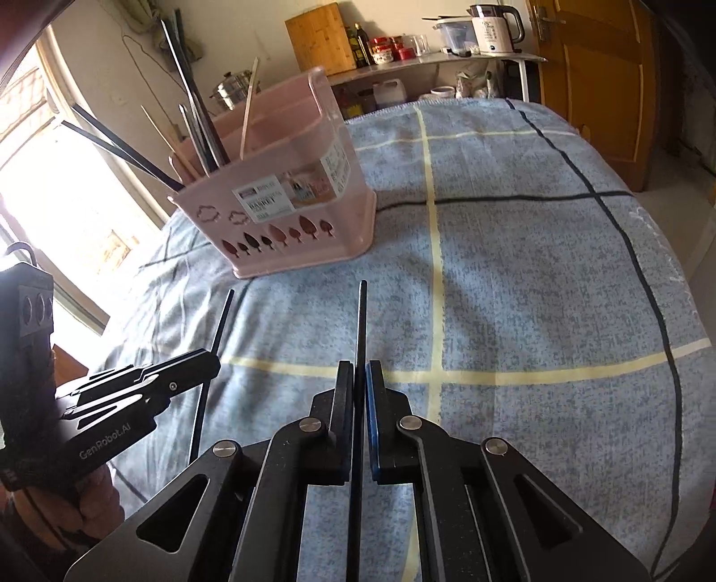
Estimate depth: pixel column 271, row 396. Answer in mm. 170
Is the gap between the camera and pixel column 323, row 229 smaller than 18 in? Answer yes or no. Yes.
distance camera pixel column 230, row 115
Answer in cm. 20.2
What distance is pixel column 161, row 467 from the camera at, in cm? 15.9
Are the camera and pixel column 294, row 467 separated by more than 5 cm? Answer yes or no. Yes.
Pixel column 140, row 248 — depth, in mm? 2732
